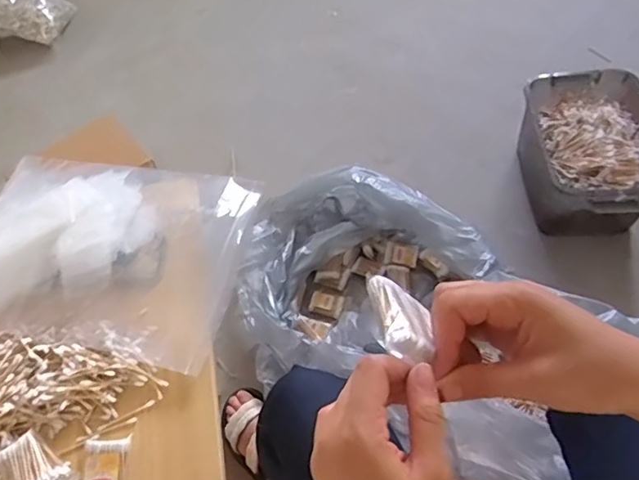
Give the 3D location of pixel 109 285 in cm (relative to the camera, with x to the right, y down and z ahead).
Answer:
(-26.9, 5.8, 65.6)

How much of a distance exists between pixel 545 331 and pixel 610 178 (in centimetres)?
99.6

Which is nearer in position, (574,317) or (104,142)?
(574,317)

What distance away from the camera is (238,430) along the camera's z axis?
1000mm

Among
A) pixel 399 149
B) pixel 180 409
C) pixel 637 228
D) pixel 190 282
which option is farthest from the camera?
pixel 399 149

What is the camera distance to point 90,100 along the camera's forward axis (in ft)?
5.483

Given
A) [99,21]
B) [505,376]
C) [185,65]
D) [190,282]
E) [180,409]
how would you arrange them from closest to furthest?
[505,376], [180,409], [190,282], [185,65], [99,21]

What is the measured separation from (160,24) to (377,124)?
745mm

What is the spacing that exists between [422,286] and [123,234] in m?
0.721

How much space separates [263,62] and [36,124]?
29.69 inches

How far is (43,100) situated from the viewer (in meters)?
1.650

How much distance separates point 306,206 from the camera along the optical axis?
133.5 cm

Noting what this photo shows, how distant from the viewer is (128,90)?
5.517 feet

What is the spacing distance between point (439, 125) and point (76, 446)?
1.144 metres

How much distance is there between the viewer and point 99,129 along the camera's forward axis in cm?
157.7

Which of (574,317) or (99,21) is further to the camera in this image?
(99,21)

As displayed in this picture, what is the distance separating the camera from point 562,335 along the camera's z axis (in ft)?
0.972

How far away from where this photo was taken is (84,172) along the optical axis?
752mm

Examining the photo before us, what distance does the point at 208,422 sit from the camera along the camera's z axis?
0.569m

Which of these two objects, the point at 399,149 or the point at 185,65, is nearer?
the point at 399,149

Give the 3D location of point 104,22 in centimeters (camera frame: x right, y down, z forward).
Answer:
(-76.2, -76.7, 185.0)

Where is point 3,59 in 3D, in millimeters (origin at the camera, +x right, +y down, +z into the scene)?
(-1165, -666, 1906)

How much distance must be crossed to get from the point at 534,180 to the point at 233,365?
31.00 inches
